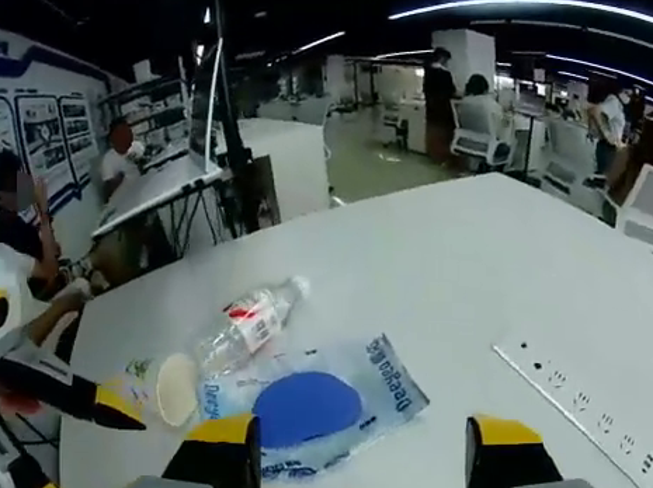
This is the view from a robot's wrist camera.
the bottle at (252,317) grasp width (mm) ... 56
